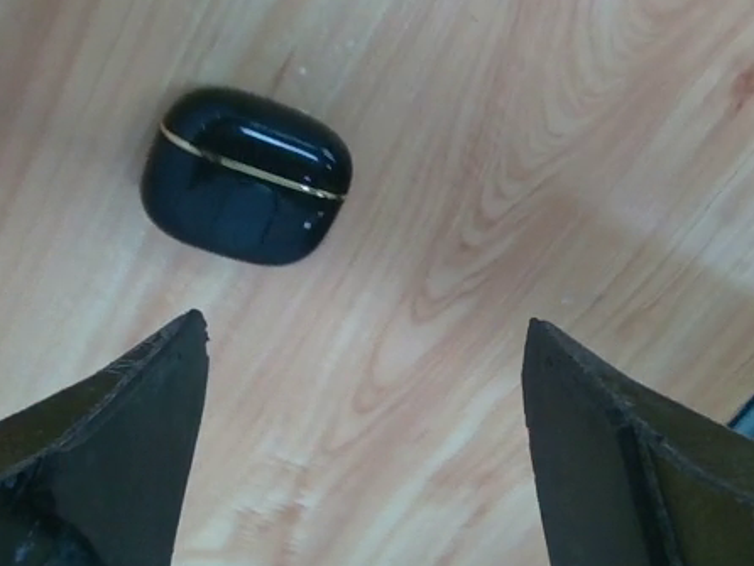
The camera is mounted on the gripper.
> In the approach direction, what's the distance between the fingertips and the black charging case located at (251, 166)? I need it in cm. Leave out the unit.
5.3
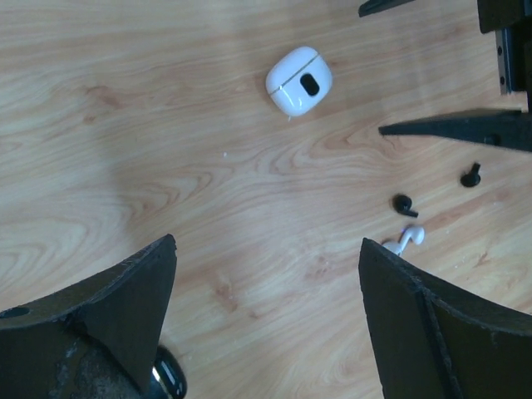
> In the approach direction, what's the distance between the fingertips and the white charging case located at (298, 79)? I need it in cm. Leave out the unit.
17.2
